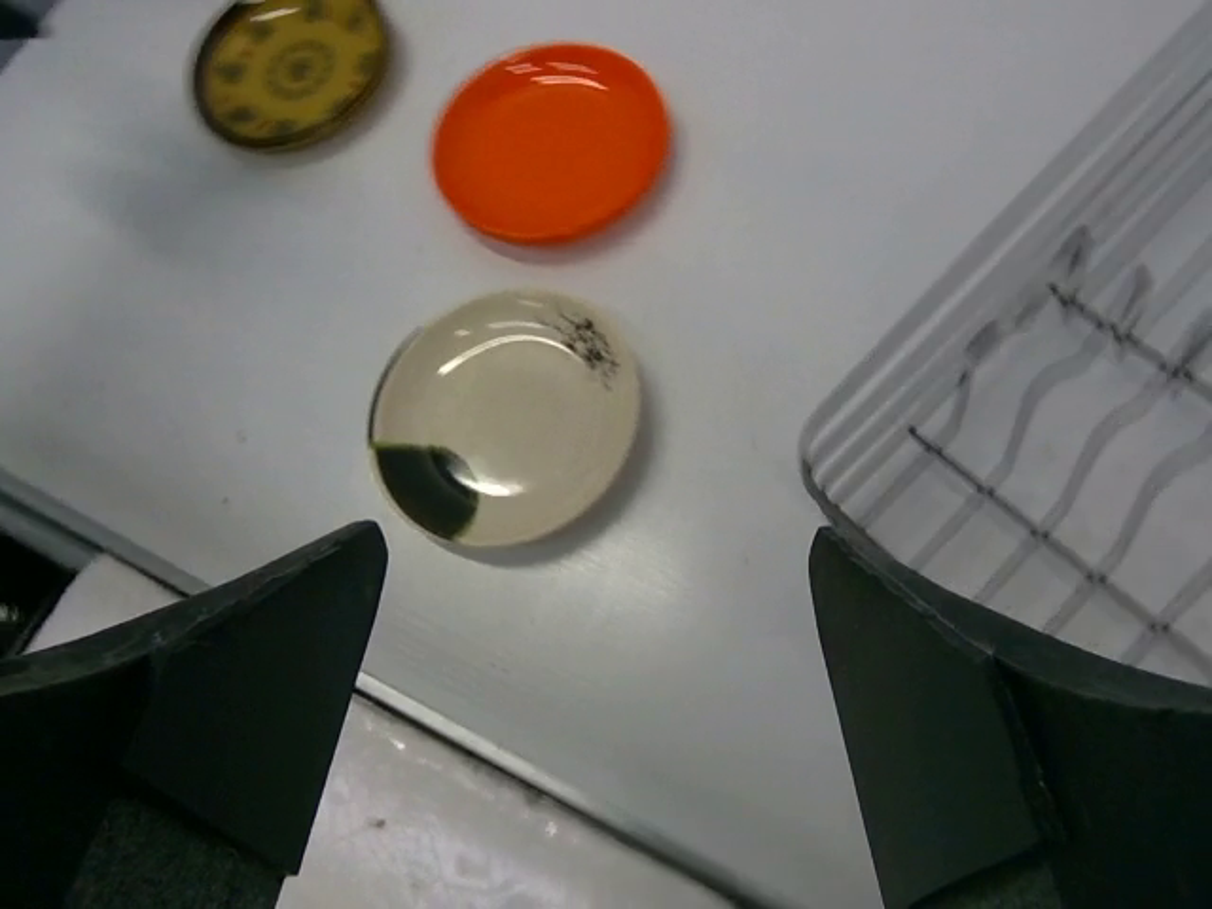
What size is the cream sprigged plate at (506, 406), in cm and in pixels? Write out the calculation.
Actual size: about 15.3 cm
Edges: (385, 491), (626, 347)
Size in pixels = sqrt((626 - 385)^2 + (491 - 347)^2) = 281 px
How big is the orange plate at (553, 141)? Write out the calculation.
Actual size: about 14.8 cm
Edges: (446, 196), (656, 91)
Size in pixels = sqrt((656 - 446)^2 + (196 - 91)^2) = 235 px
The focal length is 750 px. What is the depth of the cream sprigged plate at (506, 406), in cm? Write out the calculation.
Depth = focal length * actual size / size in pixels = 750 * 15.3 / 281 = 40.8 cm
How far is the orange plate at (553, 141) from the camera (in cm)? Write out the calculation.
Depth = focal length * actual size / size in pixels = 750 * 14.8 / 235 = 47.2 cm
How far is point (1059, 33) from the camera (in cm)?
46.0
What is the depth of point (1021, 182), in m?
0.428
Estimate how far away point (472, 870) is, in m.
0.342
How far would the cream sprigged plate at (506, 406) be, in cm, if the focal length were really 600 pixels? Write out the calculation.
Depth = focal length * actual size / size in pixels = 600 * 15.3 / 281 = 32.7 cm
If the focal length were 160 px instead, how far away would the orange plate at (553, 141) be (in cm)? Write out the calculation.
Depth = focal length * actual size / size in pixels = 160 * 14.8 / 235 = 10.1 cm
